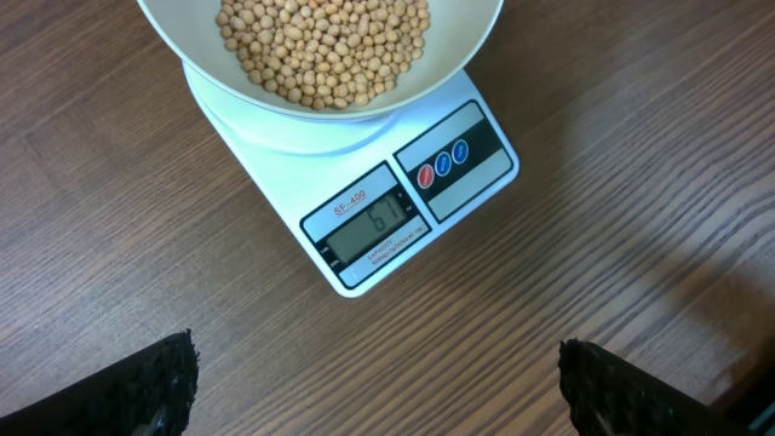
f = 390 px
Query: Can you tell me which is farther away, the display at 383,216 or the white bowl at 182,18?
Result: display
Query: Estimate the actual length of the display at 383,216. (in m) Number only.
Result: 0.05
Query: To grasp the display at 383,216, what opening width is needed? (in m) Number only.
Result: 0.02
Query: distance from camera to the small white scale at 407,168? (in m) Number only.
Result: 0.25
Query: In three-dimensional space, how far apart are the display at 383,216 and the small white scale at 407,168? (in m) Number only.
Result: 0.03
